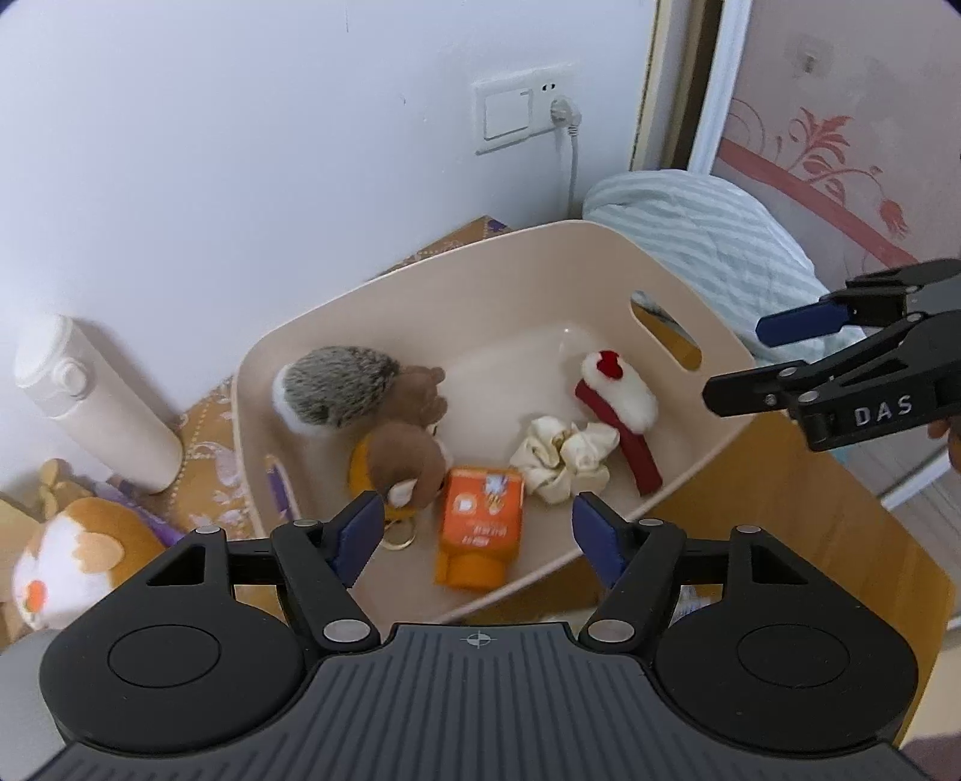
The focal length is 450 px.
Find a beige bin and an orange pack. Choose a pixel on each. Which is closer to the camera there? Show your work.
Beige bin: at (512, 310), depth ≈ 36.4 cm
Orange pack: at (482, 500), depth ≈ 28.3 cm
Compare the depths: 28.3 < 36.4
Closer to the camera: orange pack
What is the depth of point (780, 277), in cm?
42.5
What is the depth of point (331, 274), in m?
0.421
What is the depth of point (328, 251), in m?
0.399
